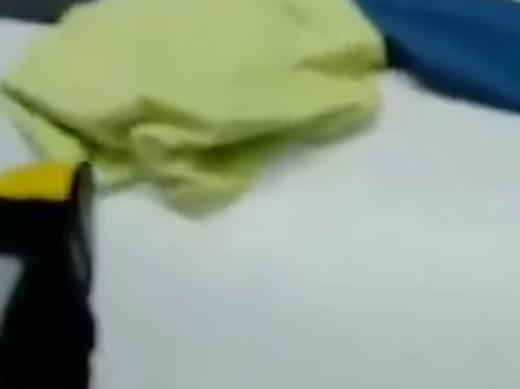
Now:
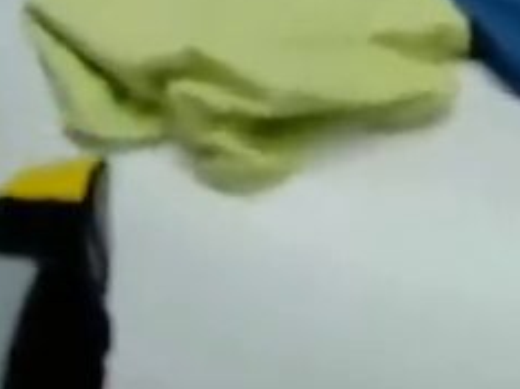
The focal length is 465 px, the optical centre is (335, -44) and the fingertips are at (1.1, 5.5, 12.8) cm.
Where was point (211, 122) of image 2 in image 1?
[168, 156]
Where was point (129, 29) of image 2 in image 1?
[90, 90]
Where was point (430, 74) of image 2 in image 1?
[352, 88]
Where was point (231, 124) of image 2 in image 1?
[185, 155]
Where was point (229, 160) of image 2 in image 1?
[188, 186]
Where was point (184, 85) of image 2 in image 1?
[142, 129]
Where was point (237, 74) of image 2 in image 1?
[183, 113]
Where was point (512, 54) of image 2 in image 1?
[429, 58]
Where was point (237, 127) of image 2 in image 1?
[191, 157]
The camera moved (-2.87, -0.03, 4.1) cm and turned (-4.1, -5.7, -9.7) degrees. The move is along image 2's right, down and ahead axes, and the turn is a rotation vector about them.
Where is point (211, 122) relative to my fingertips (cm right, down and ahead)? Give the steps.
Match in image 1: (168, 156)
Lens distortion: too large to triangulate
Depth by eye ≈ 22.8 cm
Right of the camera ≈ -6.5 cm
Down from the camera ≈ 8.8 cm
From the fingertips = (right, down, depth) − fingertips = (-6.5, 8.8, 22.8) − (1.1, 5.5, 12.8) = (-7.6, 3.3, 10.0) cm
Is that point where the fingertips would close? no
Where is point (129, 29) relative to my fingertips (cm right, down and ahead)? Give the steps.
Match in image 1: (90, 90)
Lens distortion: too large to triangulate
Depth by eye ≈ 31.0 cm
Right of the camera ≈ -14.9 cm
Down from the camera ≈ 5.3 cm
From the fingertips = (right, down, depth) − fingertips = (-14.9, 5.3, 31.0) − (1.1, 5.5, 12.8) = (-16.0, -0.2, 18.2) cm
Is that point where the fingertips would close? no
